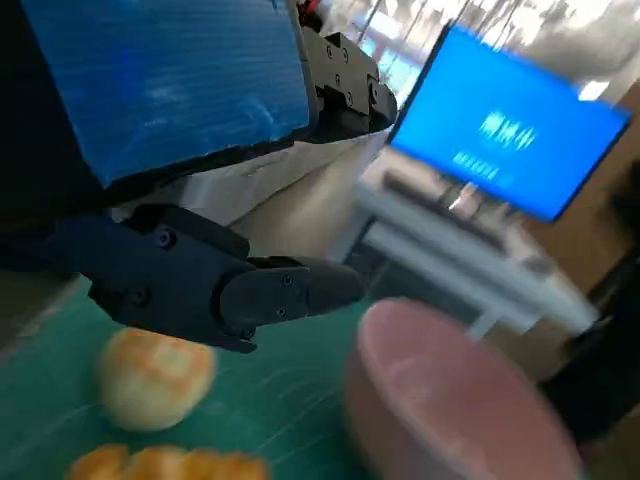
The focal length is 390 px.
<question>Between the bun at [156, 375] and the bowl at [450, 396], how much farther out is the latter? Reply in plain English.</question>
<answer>Just about 14.5 cm.</answer>
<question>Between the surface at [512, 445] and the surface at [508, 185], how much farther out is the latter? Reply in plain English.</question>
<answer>Just about 77.3 cm.</answer>
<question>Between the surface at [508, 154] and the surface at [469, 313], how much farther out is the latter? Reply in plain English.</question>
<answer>Just about 22.9 cm.</answer>
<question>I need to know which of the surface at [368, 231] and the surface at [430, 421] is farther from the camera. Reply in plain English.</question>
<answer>That's the surface at [368, 231].</answer>
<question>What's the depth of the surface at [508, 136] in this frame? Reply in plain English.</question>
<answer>About 105.6 cm from the camera.</answer>
